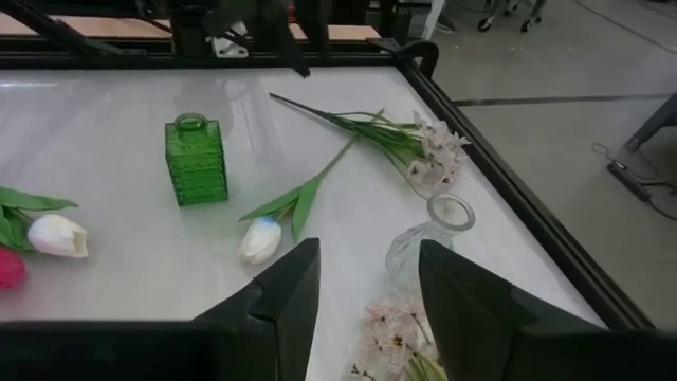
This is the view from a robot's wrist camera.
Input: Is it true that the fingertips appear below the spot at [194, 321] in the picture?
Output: no
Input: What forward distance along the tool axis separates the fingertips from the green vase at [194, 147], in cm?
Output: 21.4 centimetres
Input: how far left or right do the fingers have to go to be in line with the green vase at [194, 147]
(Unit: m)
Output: left: 0.146 metres
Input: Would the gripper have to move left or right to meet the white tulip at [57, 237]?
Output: left
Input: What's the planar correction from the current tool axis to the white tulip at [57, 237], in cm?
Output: left: 24.3 centimetres, down: 7.7 centimetres
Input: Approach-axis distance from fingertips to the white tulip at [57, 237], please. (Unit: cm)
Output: 15.1 centimetres
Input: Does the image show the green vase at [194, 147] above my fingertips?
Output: yes
